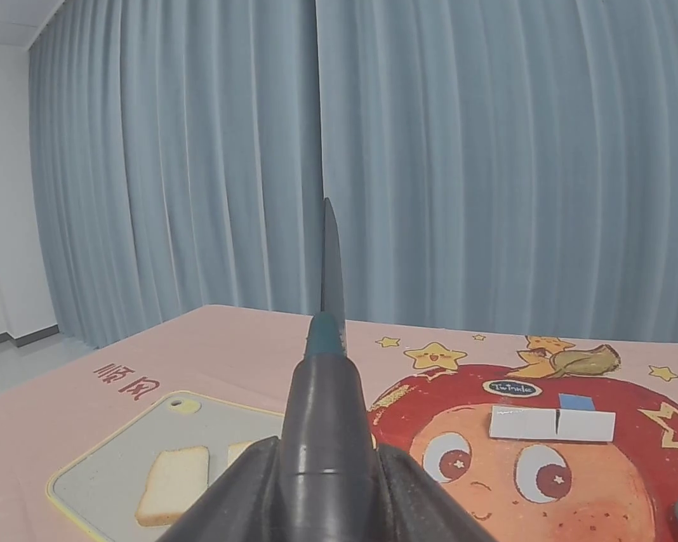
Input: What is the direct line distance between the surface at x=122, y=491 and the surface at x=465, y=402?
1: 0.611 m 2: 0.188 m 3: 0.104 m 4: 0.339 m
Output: 4: 0.339 m
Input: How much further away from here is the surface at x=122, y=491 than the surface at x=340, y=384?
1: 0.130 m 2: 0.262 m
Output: 1: 0.130 m
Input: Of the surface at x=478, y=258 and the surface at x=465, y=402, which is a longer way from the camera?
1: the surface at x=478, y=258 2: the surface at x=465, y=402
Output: 1: the surface at x=478, y=258
